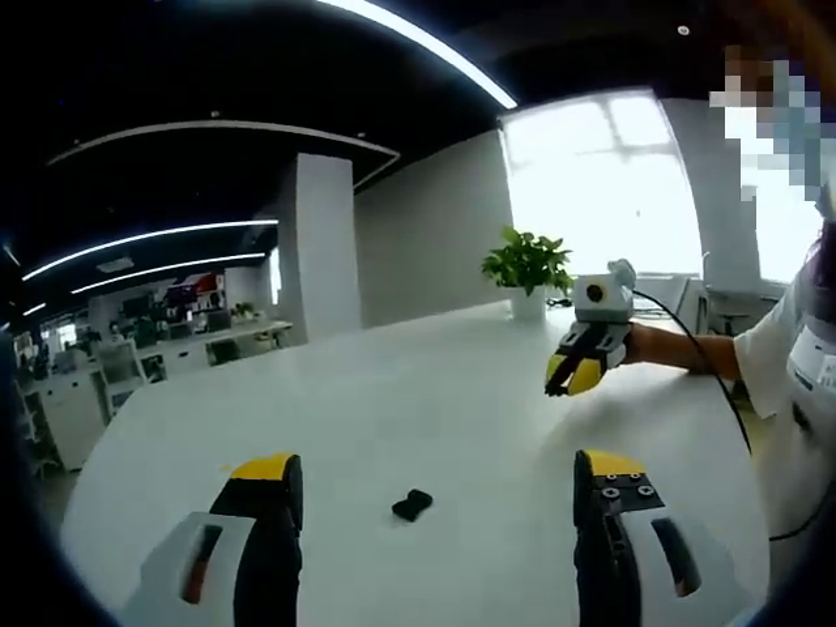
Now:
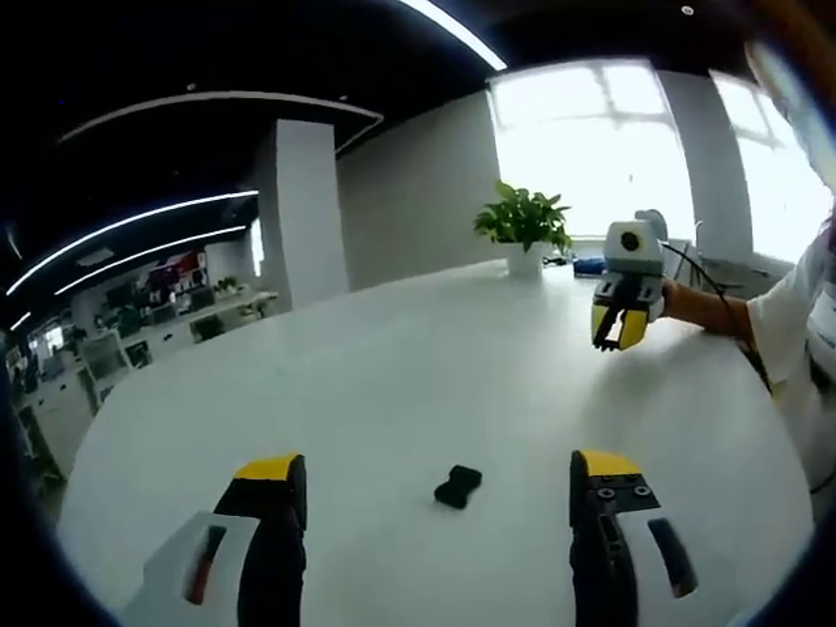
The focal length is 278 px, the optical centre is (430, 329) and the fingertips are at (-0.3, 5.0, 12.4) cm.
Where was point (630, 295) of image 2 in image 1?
[591, 344]
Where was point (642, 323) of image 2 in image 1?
[596, 371]
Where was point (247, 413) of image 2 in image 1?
[254, 431]
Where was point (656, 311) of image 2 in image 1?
[616, 358]
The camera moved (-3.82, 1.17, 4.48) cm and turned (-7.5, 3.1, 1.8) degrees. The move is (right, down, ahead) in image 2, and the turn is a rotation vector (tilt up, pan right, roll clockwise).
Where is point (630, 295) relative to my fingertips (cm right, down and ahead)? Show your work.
In image 1: (591, 344)
Lens distortion: too large to triangulate
Estimated depth ≈ 23.9 cm
Right of the camera ≈ 21.3 cm
Down from the camera ≈ -3.6 cm
Offset = (right, down, depth) - fingertips = (21.3, -3.6, 23.9) - (-0.3, 5.0, 12.4) = (21.6, -8.6, 11.5) cm
Is that point where the fingertips would close? no
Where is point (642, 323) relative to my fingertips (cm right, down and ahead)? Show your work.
In image 1: (596, 371)
Lens distortion: too large to triangulate
Estimated depth ≈ 22.1 cm
Right of the camera ≈ 21.4 cm
Down from the camera ≈ -0.7 cm
Offset = (right, down, depth) - fingertips = (21.4, -0.7, 22.1) - (-0.3, 5.0, 12.4) = (21.7, -5.7, 9.7) cm
Is that point where the fingertips would close? no
